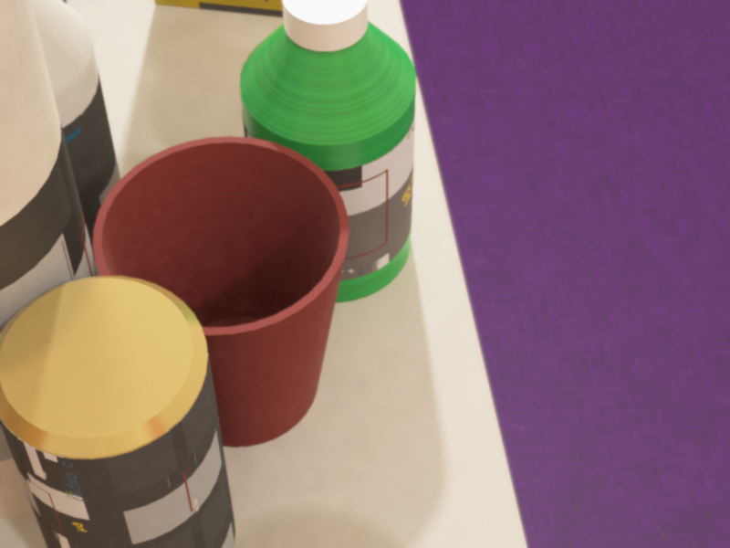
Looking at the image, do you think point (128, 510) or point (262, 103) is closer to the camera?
point (128, 510)

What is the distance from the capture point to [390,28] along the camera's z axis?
2.299ft

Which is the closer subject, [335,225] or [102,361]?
[102,361]

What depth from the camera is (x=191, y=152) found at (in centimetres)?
53.1

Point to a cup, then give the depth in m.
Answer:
[237,267], 0.573 m

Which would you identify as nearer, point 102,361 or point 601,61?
point 102,361

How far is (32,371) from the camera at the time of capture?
17.15 inches

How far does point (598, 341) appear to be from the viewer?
153.7 centimetres

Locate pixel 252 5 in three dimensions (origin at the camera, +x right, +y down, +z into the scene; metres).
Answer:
(-0.054, -0.129, 0.701)

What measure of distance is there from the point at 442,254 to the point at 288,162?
11.2cm

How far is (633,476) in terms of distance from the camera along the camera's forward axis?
1439 millimetres

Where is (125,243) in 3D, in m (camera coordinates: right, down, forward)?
(-0.086, -0.011, 0.527)

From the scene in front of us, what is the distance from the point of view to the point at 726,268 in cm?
159.4

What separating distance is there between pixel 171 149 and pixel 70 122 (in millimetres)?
40

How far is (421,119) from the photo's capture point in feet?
2.181

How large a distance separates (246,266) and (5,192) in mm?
164

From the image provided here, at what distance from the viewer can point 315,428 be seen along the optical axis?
22.26 inches

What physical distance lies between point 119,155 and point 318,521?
0.204 meters
